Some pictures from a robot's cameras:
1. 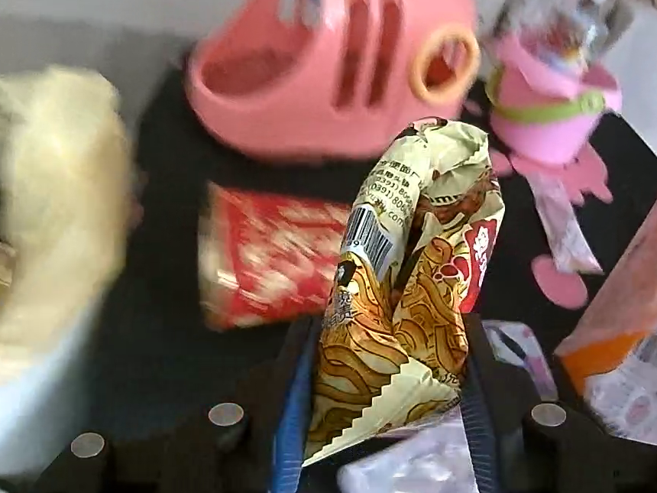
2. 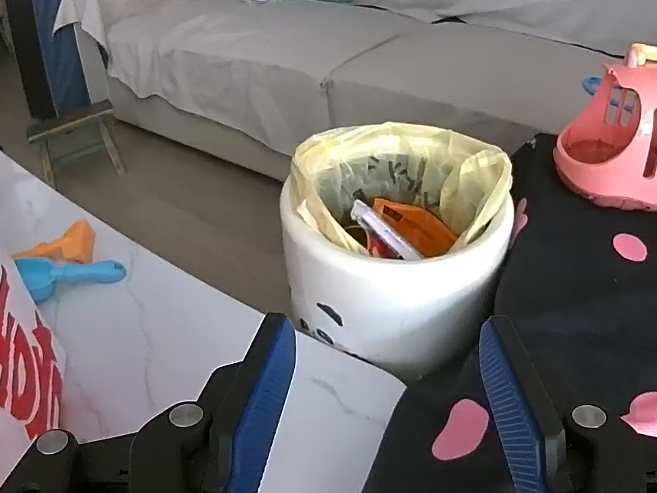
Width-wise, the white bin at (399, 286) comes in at 209 mm.
